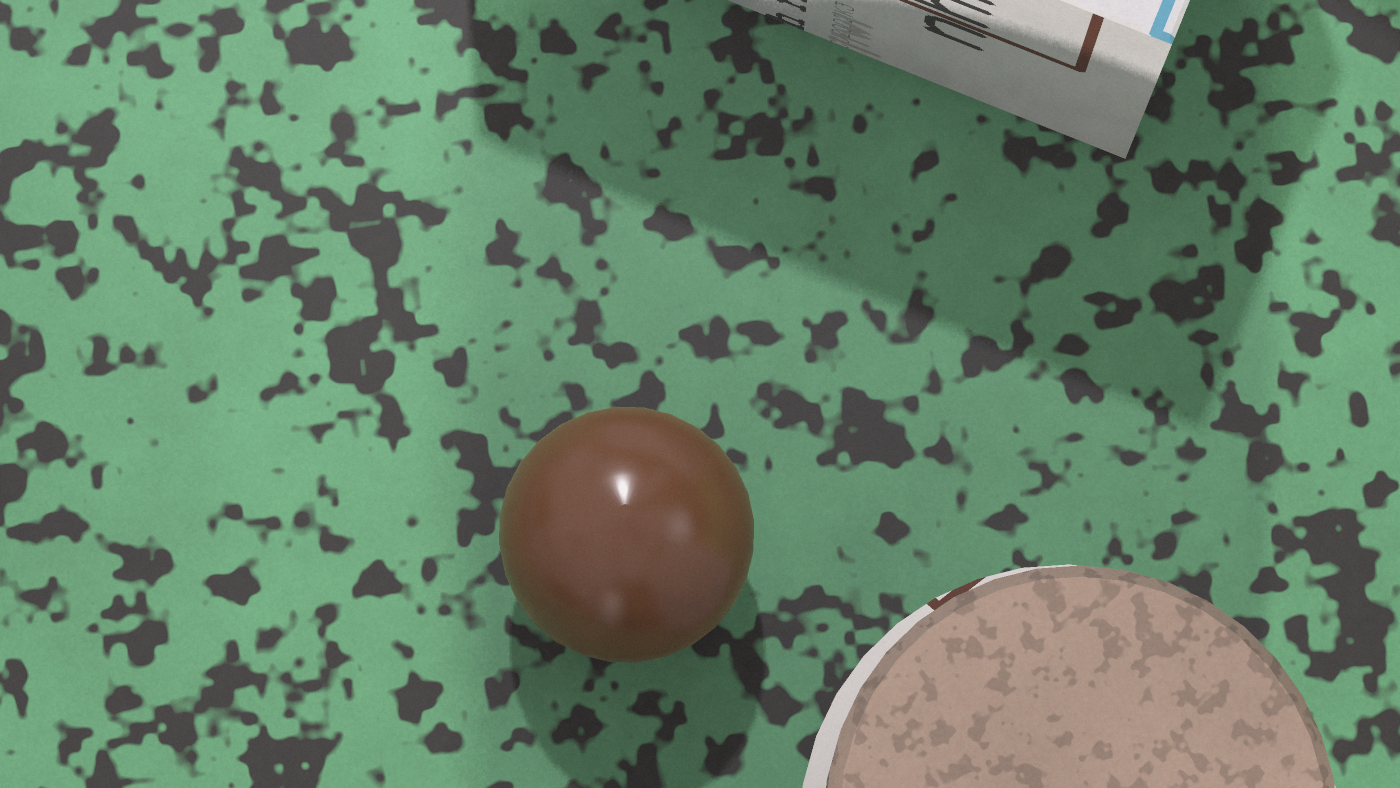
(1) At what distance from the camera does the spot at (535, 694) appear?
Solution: Close to 707 mm.
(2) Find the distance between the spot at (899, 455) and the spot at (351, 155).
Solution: That's roughly 110 mm.
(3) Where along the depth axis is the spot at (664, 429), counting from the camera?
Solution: The depth is 681 mm.
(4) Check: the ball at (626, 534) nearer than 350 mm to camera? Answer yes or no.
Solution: no
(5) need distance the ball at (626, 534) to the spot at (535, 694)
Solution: Around 50 mm, point to point.
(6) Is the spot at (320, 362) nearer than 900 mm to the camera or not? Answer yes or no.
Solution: yes
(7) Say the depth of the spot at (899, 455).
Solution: It's about 716 mm away.
